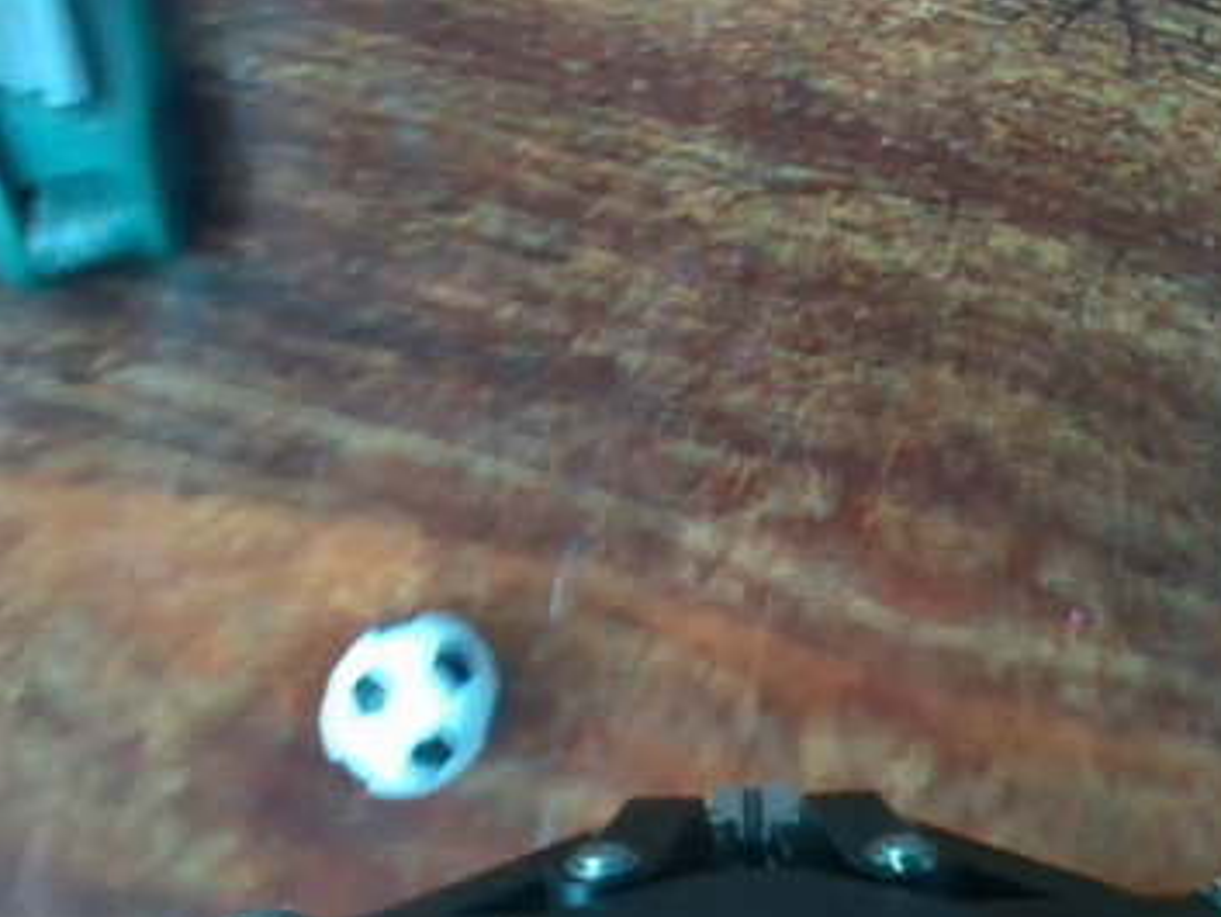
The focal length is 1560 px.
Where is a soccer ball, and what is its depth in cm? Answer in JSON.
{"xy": [413, 686], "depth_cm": 32.1}
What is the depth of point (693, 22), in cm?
34.5
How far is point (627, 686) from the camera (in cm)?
35.7
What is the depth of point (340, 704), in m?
0.32
